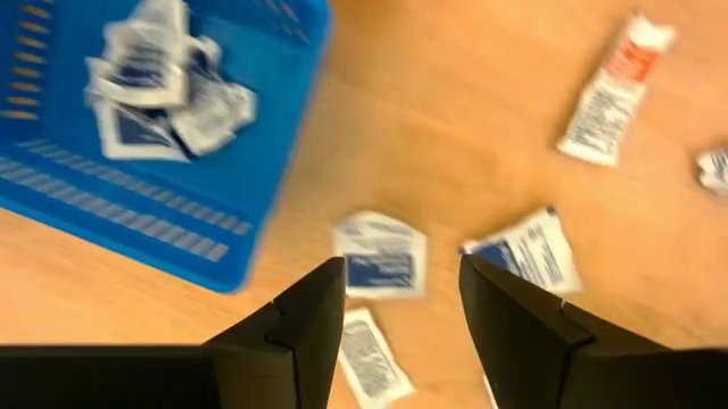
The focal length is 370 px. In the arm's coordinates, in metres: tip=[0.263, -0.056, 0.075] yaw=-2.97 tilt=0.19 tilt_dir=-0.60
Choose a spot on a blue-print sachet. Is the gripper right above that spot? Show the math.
Blue-print sachet: at (381, 252)
Going straight down, the gripper lands at: (409, 206)
Gap right in the image ≈ -0.013 m
Gap up in the image ≈ -0.024 m
Image right, in the arm's axes = (cos(yaw), sin(yaw)) = (cos(-2.97), sin(-2.97)) = (-0.985, -0.171)
Image up, in the arm's axes = (-sin(yaw), cos(yaw)) = (0.171, -0.985)
Move = gap right × image right + gap up × image up = -0.013 × (-0.985, -0.171) + (-0.024) × (0.171, -0.985) = (0.009, 0.026) m
Goal = tip + move = (0.263, -0.056) + (0.009, 0.026) = (0.272, -0.030) m
Distance to move = √(0.009² + 0.026²) = 0.028 m
Lined up (within 0.02 m)? 0.028 ≥ 0.02, so no
